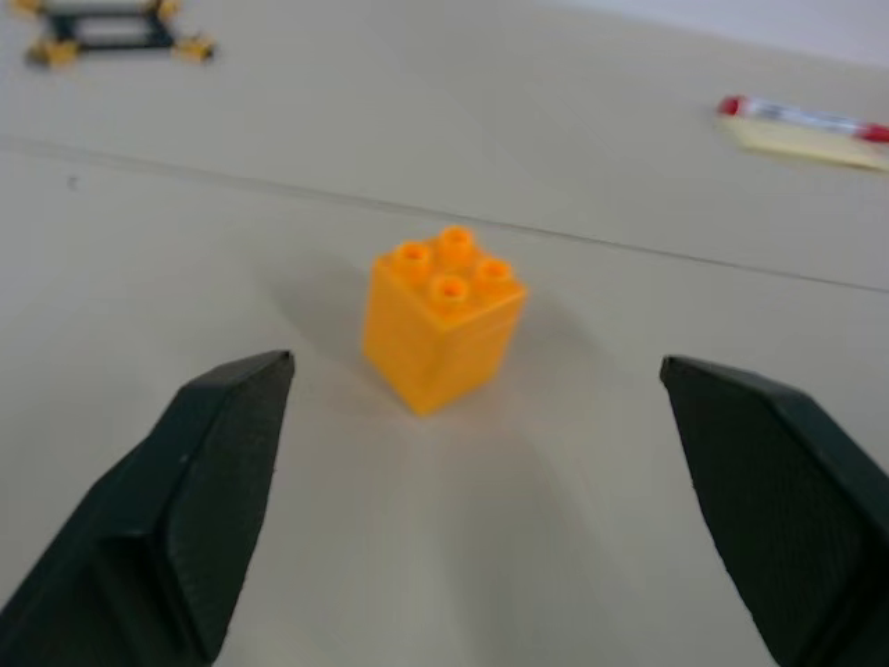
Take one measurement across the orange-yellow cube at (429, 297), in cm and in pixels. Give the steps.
Real size ≈ 5.0 cm
Edges: (398, 247), (482, 381)
Size in pixels = √((482 - 398)² + (381 - 247)²) = 158 px
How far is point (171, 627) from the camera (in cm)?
6.2
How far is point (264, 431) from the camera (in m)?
0.09
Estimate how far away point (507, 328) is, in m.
0.17
